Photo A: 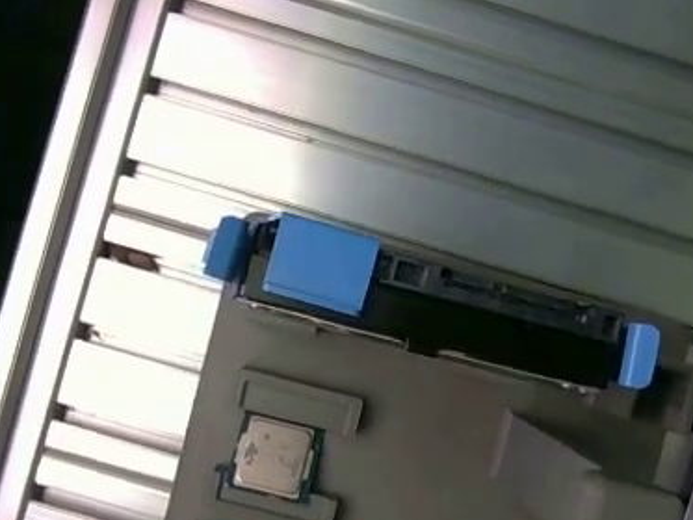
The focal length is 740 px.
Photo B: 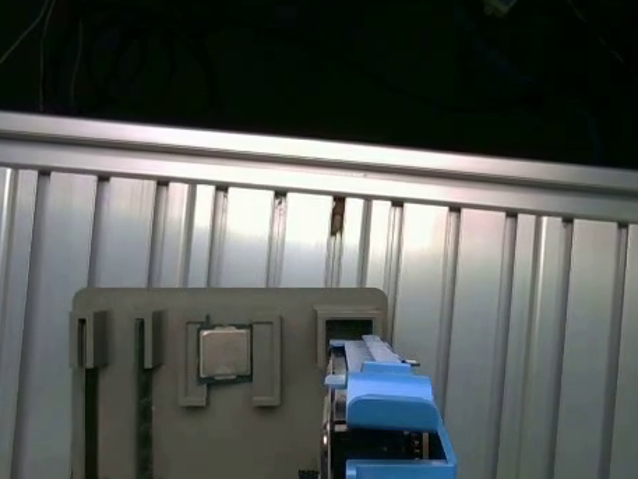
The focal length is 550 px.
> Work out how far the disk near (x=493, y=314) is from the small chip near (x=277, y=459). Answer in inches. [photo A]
Around 6.7 in, point to point.
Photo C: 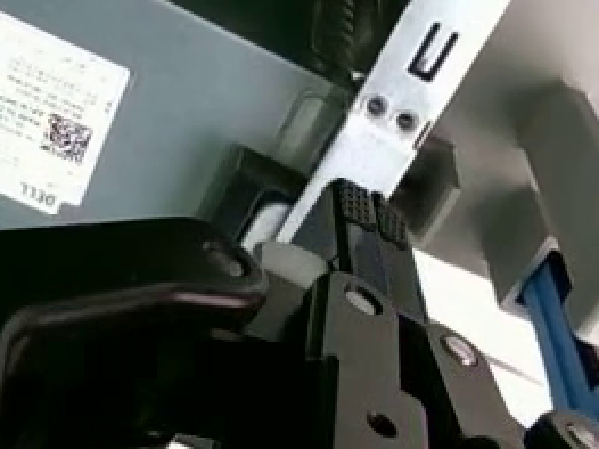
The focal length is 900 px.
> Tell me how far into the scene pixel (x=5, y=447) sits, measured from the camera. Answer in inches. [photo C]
Approximately 3.6 in.
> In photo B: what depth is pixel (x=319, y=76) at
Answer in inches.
47.8 in from the camera.
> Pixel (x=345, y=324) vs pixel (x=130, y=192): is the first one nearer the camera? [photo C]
Yes
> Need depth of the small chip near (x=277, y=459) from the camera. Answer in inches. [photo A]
About 12.8 in from the camera.
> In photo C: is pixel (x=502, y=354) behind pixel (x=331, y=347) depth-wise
Yes
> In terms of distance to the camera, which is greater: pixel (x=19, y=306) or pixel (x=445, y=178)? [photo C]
Pixel (x=445, y=178) is the farther one.
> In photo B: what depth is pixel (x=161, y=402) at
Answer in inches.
About 14.2 in.
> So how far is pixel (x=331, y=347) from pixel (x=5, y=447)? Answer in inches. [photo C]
Straight line: 1.5 in.
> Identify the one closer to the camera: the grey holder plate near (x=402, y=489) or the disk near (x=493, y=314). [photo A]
The disk sits closer.
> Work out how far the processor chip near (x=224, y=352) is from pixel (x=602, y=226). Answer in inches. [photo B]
About 10.8 in, straight-line.
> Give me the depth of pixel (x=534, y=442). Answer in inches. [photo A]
It's 11.2 in away.
